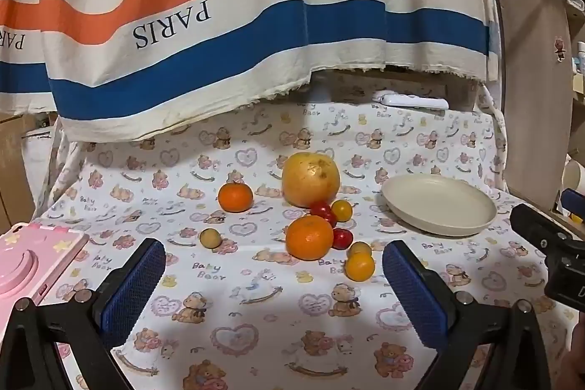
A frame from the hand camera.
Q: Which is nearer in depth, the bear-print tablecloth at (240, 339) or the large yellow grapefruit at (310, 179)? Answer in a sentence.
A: Between the bear-print tablecloth at (240, 339) and the large yellow grapefruit at (310, 179), the lens is nearest to the bear-print tablecloth.
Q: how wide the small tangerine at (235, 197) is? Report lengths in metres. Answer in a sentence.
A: The true width of the small tangerine at (235, 197) is 0.052 m.
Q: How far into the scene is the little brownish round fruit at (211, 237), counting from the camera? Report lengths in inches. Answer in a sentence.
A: Relative to the camera, the little brownish round fruit at (211, 237) sits at a depth of 10.9 in.
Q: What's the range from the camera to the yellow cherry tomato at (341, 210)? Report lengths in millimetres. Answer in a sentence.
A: The depth of the yellow cherry tomato at (341, 210) is 327 mm.
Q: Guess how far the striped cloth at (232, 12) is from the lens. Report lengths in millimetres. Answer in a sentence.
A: From where the picture was taken, the striped cloth at (232, 12) is about 313 mm away.
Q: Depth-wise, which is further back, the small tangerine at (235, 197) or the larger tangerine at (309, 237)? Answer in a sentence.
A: For the small tangerine at (235, 197) versus the larger tangerine at (309, 237), the deeper object is the small tangerine.
